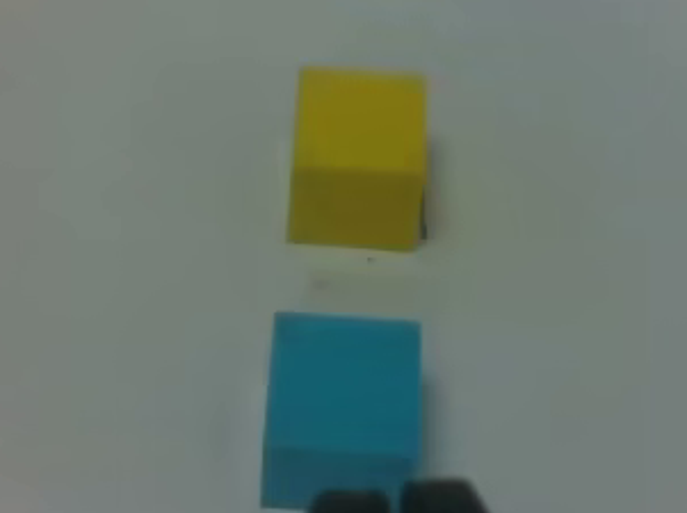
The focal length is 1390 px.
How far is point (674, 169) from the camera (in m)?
0.464
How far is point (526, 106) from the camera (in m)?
0.477
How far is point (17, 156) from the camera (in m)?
0.448
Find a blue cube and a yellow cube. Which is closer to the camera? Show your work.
Blue cube: pixel (343, 411), depth ≈ 35.5 cm
Yellow cube: pixel (354, 160), depth ≈ 40.3 cm
Comparison: 35.5 < 40.3
Closer to the camera: blue cube
